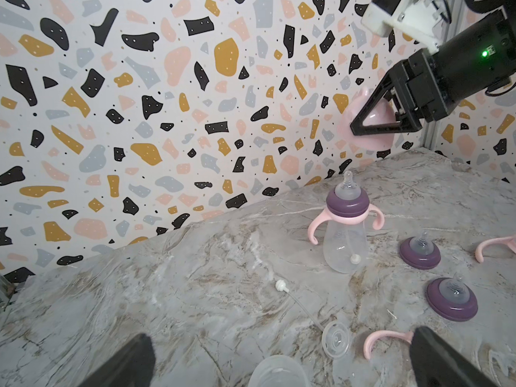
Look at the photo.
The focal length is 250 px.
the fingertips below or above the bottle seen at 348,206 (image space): below
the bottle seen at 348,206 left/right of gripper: right
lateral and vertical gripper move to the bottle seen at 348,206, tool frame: right: 4.2 inches and down: 3.7 inches
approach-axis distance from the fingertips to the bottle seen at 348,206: 10.8 inches
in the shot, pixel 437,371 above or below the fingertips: below
